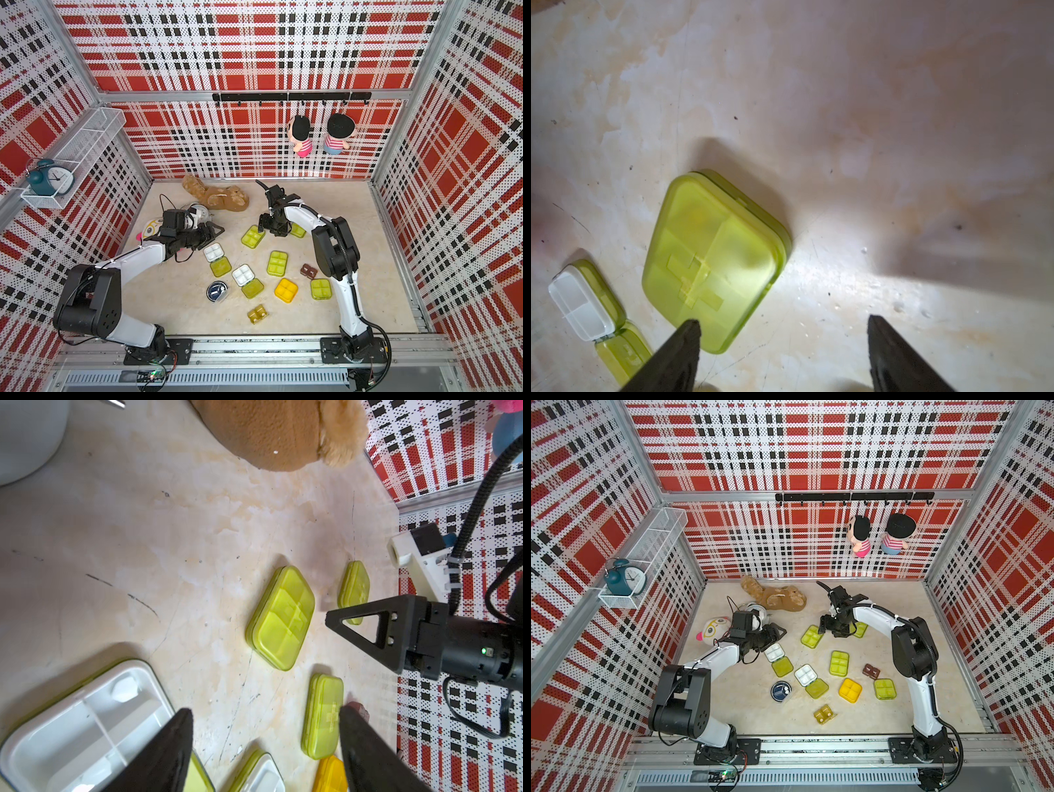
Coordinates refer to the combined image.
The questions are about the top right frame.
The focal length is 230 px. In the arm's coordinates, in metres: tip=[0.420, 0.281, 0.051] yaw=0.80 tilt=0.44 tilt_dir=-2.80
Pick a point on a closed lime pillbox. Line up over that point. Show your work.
Closed lime pillbox: pixel (712, 256)
Spot straight below the gripper: (808, 285)
Gap right in the picture ≈ -0.045 m
Gap up in the picture ≈ 0.018 m
Picture right, in the arm's axes = (cos(yaw), sin(yaw)) = (cos(0.80), sin(0.80)) = (0.697, 0.717)
Picture up, in the arm's axes = (-sin(yaw), cos(yaw)) = (-0.717, 0.697)
Move = gap right × picture right + gap up × picture up = -0.045 × (0.697, 0.717) + 0.018 × (-0.717, 0.697) = (-0.044, -0.020) m
Target = tip + move = (0.420, 0.281) + (-0.044, -0.020) = (0.376, 0.261) m
Length of the move = √((-0.044)² + (-0.020)²) = 0.048 m
Already lined up (within 0.02 m)? 0.048 ≥ 0.02, so no
